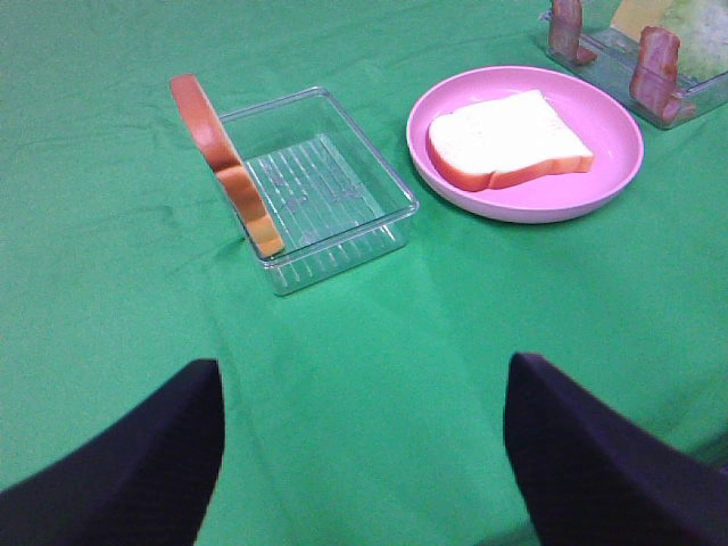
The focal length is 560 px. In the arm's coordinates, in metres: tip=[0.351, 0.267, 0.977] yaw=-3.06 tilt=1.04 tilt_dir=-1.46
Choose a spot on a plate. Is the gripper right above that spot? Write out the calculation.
Plate: pixel (554, 198)
Spot straight below the gripper: below the image
Offset right in the image: about 0.165 m
Offset up in the image: about 0.292 m
Image right, in the arm's axes = (cos(yaw), sin(yaw)) = (cos(-3.06), sin(-3.06)) = (-0.997, -0.082)
Image up, in the arm's axes = (-sin(yaw), cos(yaw)) = (0.082, -0.997)
Move = offset right * image right + offset up * image up = 0.165 * (-0.997, -0.082) + 0.292 * (0.082, -0.997) = (-0.141, -0.305) m
Goal = tip + move = (0.351, 0.267) + (-0.141, -0.305) = (0.210, -0.038) m
Length of the move = sqrt((-0.141)^2 + (-0.305)^2) = 0.336 m
Lined up (within 0.02 m)? 0.336 >= 0.02, so no
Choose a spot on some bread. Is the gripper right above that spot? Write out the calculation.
Bread: pixel (502, 142)
Spot straight below the gripper: below the image
Offset right in the image: about 0.126 m
Offset up in the image: about 0.348 m
Image right, in the arm's axes = (cos(yaw), sin(yaw)) = (cos(-3.06), sin(-3.06)) = (-0.997, -0.082)
Image up, in the arm's axes = (-sin(yaw), cos(yaw)) = (0.082, -0.997)
Move = offset right * image right + offset up * image up = 0.126 * (-0.997, -0.082) + 0.348 * (0.082, -0.997) = (-0.097, -0.357) m
Goal = tip + move = (0.351, 0.267) + (-0.097, -0.357) = (0.254, -0.090) m
Length of the move = sqrt((-0.097)^2 + (-0.357)^2) = 0.370 m
Lined up (within 0.02 m)? 0.370 >= 0.02, so no
